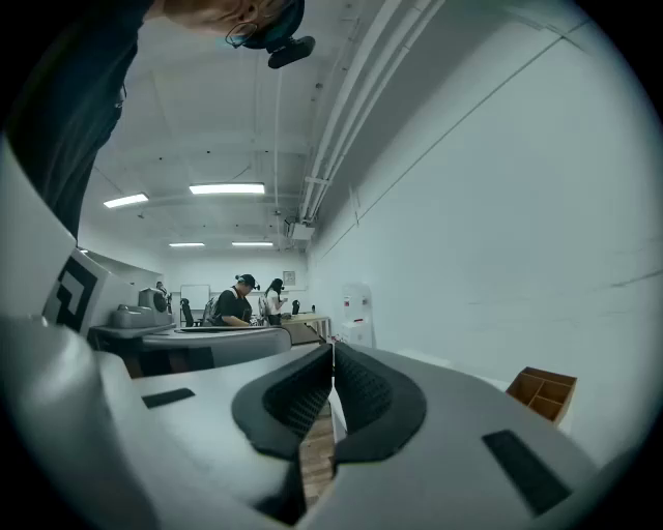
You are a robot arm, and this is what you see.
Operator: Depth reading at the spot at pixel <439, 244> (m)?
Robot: Close to 0.89 metres.
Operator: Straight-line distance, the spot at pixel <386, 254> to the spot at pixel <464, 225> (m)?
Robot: They're about 0.77 metres apart.
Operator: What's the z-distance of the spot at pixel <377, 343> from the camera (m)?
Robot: Looks like 1.57 metres.
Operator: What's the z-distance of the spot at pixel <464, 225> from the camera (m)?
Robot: Its depth is about 0.72 metres.
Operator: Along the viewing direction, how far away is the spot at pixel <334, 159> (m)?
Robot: The spot at pixel <334, 159> sits about 1.60 metres away.
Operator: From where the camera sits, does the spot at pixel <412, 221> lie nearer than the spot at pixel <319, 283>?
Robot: Yes.
